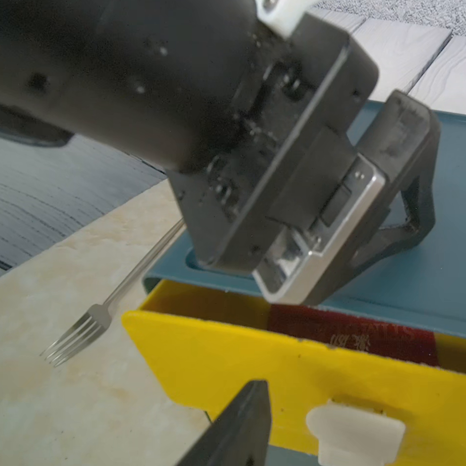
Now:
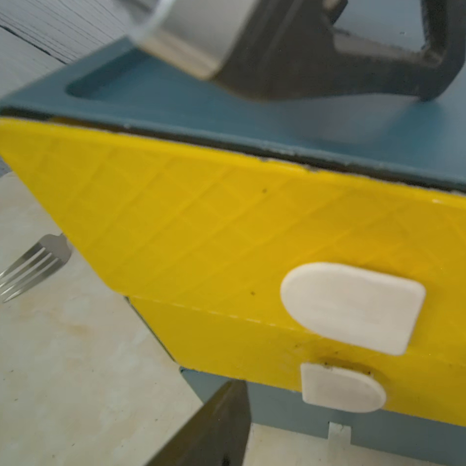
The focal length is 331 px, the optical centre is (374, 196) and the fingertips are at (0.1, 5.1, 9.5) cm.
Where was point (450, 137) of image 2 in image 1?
[426, 286]
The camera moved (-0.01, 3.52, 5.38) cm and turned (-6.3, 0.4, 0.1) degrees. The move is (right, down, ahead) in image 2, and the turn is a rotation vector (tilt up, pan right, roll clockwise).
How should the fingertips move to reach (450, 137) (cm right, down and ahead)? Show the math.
Same point in image 1: (426, 286)
Lens distortion: small, but non-square pixels can throw off triangulation
Depth by eye ~ 9.2 cm
Right of the camera = (x - centre x) * depth / focal length = (450 - 374) * 9.2 / 331 = 2.1 cm
Down from the camera = (y - centre y) * depth / focal length = (137 - 196) * 9.2 / 331 = -1.6 cm
From the fingertips = (right, down, depth) - fingertips = (2.1, -1.6, 9.2) - (0.1, 5.1, 9.5) = (2.0, -6.7, -0.3) cm
Between the fingers? no
